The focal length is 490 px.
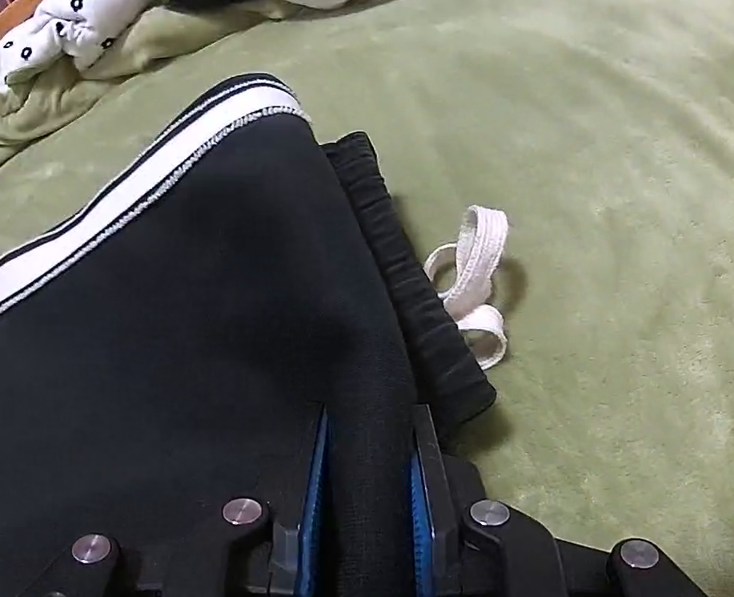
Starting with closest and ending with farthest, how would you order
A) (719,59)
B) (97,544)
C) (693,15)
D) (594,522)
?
(97,544)
(594,522)
(719,59)
(693,15)

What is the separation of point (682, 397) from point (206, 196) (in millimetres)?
194

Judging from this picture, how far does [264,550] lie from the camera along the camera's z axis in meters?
0.07

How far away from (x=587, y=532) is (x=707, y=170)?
186 millimetres

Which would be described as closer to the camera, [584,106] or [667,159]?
[667,159]

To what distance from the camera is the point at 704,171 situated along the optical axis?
0.20 meters

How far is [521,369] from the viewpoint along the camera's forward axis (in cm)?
17.6

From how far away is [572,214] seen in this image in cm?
21.5

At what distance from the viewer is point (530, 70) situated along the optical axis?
0.31 m

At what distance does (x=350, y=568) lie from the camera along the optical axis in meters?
0.09

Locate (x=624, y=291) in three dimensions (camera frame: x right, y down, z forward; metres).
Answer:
(0.103, -0.003, 0.179)

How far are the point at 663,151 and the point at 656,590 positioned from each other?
0.761ft

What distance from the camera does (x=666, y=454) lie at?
0.445ft

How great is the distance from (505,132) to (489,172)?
3.9 cm

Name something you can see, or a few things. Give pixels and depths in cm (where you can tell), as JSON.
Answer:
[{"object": "white drawstring", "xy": [474, 268], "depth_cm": 17.4}, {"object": "black fabric", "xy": [166, 356]}, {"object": "elastic waistband", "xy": [414, 292]}]

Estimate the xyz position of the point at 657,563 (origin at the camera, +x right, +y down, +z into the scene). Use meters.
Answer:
(0.048, 0.044, 0.063)

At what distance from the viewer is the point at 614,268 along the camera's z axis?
0.19 m

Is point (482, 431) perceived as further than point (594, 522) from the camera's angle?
Yes
